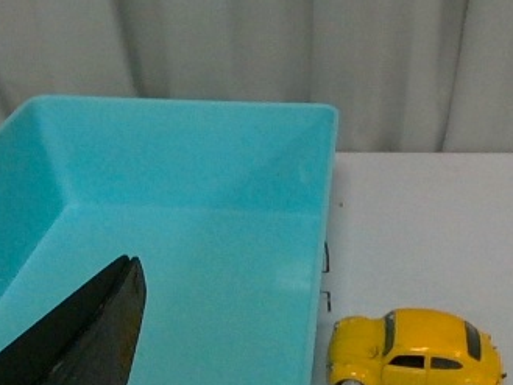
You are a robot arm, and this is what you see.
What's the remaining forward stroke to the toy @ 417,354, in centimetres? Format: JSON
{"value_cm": 17}
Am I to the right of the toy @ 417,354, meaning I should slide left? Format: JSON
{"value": false}
